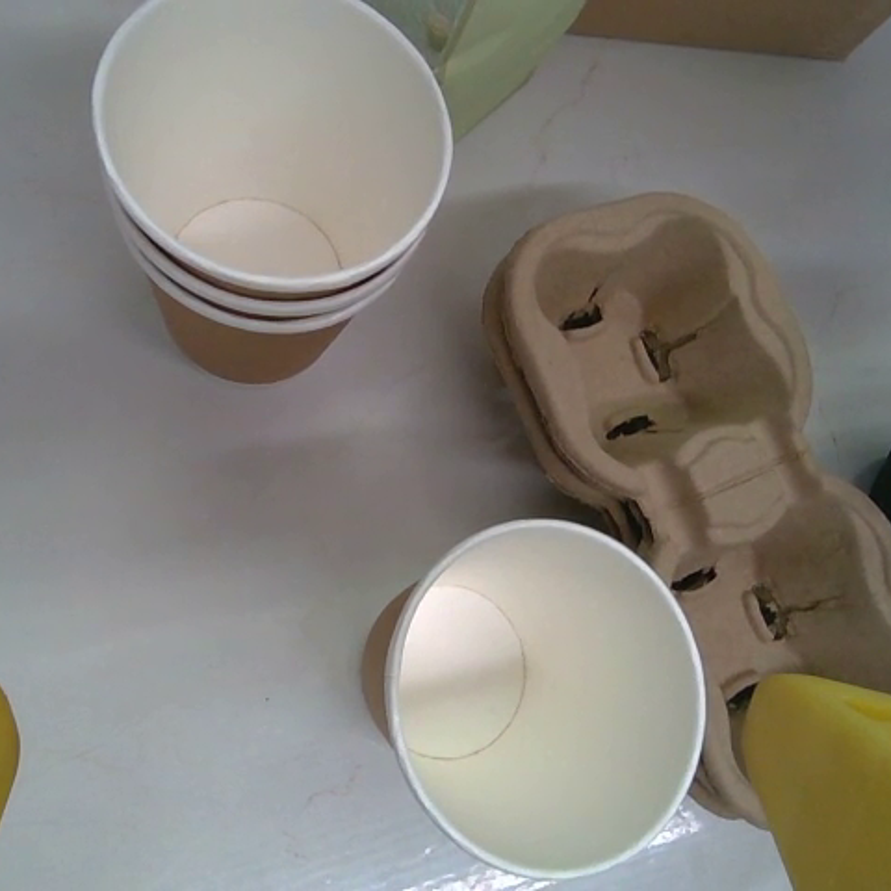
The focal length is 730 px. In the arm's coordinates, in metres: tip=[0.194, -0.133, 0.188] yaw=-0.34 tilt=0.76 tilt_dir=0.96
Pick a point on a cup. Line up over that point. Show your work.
Cup: at (542, 697)
Spot straight below the gripper: (258, 676)
Gap right in the image ≈ 0.100 m
Gap up in the image ≈ -0.008 m
Image right, in the arm's axes = (cos(yaw), sin(yaw)) = (cos(-0.34), sin(-0.34)) = (0.943, -0.333)
Image up, in the arm's axes = (-sin(yaw), cos(yaw)) = (0.333, 0.943)
Move = gap right * image right + gap up * image up = 0.100 * (0.943, -0.333) + (-0.008) * (0.333, 0.943) = (0.092, -0.041) m
Target = tip + move = (0.194, -0.133) + (0.092, -0.041) = (0.286, -0.174) m
Length of the move = sqrt(0.092^2 + (-0.041)^2) = 0.101 m
Lined up before moving (within 0.02 m)? 0.101 >= 0.02, so no
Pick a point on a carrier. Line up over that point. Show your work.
Carrier: at (663, 372)
Spot straight below the gripper: (258, 676)
Gap right in the image ≈ 0.156 m
Gap up in the image ≈ 0.114 m
Image right, in the arm's axes = (cos(yaw), sin(yaw)) = (cos(-0.34), sin(-0.34)) = (0.943, -0.333)
Image up, in the arm's axes = (-sin(yaw), cos(yaw)) = (0.333, 0.943)
Move = gap right * image right + gap up * image up = 0.156 * (0.943, -0.333) + 0.114 * (0.333, 0.943) = (0.185, 0.056) m
Target = tip + move = (0.194, -0.133) + (0.185, 0.056) = (0.379, -0.077) m
Length of the move = sqrt(0.185^2 + 0.056^2) = 0.193 m
Lined up before moving (within 0.02 m)? 0.193 >= 0.02, so no
